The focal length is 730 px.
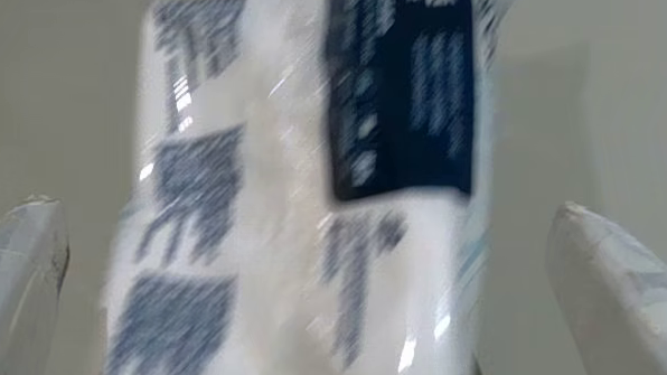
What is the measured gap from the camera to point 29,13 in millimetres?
330

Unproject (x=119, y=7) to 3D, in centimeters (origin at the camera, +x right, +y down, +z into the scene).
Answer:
(-9.5, -8.0, 32.2)

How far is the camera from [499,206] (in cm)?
24.3

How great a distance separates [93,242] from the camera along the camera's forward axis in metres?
0.26

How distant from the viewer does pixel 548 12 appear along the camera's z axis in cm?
27.9

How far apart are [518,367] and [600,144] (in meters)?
0.08

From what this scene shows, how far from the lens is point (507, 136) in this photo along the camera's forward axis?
0.840 feet

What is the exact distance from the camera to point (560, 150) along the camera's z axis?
25.0 cm

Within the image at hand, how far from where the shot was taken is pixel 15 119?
0.984 feet

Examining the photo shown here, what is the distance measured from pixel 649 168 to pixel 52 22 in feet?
0.82

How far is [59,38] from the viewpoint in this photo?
31.9cm

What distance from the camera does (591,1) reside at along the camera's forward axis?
279mm

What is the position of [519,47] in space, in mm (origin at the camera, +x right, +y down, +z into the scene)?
(65, -49, 273)

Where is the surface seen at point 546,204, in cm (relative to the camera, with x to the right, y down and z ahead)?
(6.7, 0.6, 24.2)

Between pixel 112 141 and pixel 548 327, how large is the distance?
0.17m
